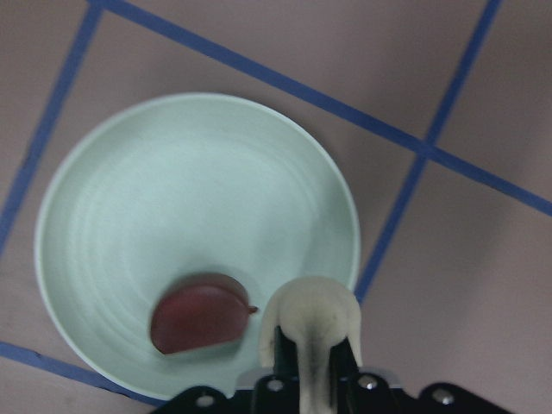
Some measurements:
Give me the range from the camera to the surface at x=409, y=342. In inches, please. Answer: 11.9
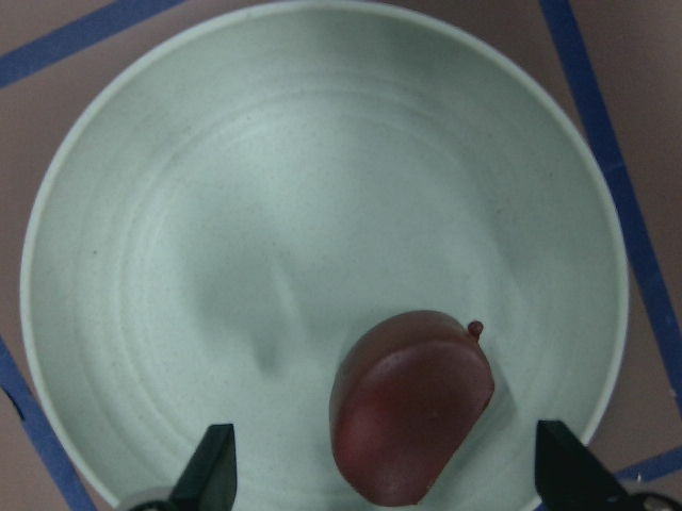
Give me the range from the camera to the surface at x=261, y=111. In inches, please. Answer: 6.8
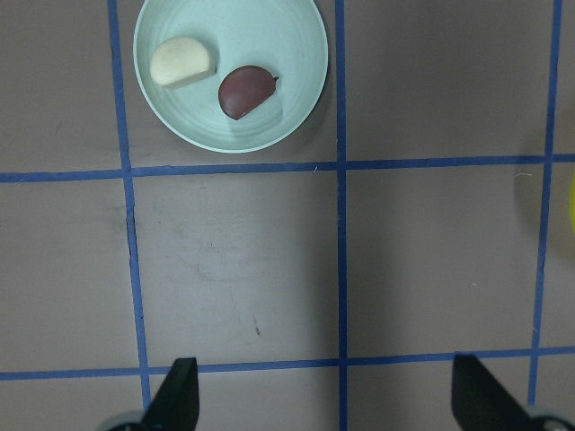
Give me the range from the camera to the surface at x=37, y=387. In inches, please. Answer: 19.8
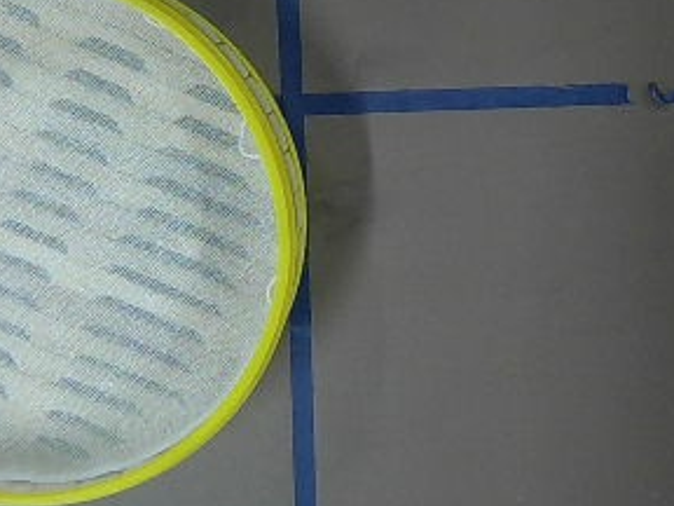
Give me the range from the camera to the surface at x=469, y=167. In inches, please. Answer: 19.4
